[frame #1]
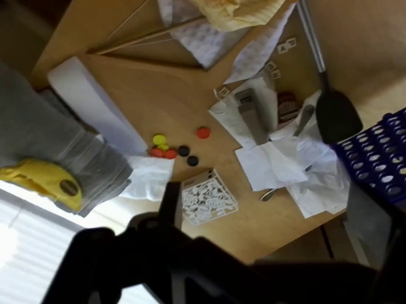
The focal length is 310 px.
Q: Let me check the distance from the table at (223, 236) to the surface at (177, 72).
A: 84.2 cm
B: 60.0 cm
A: B
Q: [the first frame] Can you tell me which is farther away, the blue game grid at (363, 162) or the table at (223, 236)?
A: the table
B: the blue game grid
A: A
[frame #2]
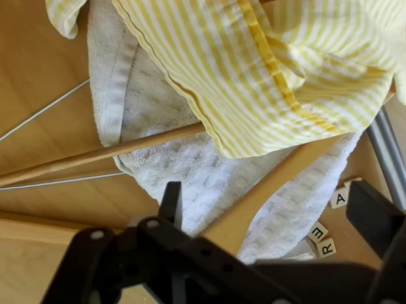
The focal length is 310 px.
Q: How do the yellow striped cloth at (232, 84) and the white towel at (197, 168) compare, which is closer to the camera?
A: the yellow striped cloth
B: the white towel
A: A
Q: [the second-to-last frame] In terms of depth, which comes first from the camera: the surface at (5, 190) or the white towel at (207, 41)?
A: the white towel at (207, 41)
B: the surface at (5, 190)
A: A
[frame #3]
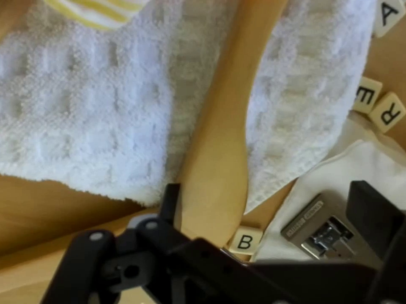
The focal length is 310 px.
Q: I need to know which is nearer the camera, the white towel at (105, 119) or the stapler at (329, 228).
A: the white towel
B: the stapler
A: A
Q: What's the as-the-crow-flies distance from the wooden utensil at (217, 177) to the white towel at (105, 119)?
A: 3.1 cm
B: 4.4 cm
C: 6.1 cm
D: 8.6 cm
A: C
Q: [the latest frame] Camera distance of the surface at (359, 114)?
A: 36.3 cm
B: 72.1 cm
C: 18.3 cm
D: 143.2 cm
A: C
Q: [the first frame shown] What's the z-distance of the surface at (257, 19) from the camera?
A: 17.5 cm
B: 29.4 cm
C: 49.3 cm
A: C
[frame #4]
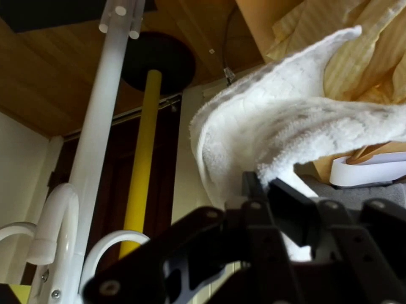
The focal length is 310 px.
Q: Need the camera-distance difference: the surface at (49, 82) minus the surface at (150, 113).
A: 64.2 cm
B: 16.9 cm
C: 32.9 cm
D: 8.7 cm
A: C
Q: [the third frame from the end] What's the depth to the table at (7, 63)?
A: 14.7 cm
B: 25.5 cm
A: B
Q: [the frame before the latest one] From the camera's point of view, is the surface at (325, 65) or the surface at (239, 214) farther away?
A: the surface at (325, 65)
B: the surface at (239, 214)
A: B
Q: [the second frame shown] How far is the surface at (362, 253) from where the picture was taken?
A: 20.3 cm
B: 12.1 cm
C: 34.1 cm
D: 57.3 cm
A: C
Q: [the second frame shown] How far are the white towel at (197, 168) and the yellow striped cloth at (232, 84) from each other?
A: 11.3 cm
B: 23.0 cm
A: A
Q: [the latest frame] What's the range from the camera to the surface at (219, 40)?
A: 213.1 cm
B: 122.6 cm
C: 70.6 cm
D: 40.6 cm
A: B
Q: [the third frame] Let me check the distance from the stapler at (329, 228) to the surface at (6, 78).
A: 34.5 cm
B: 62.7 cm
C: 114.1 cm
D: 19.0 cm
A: D
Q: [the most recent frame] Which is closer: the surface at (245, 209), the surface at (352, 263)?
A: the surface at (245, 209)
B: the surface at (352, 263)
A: B
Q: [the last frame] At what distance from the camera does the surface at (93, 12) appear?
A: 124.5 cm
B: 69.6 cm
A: A
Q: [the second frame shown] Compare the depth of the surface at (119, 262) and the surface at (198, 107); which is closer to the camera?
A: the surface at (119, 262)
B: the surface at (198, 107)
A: A
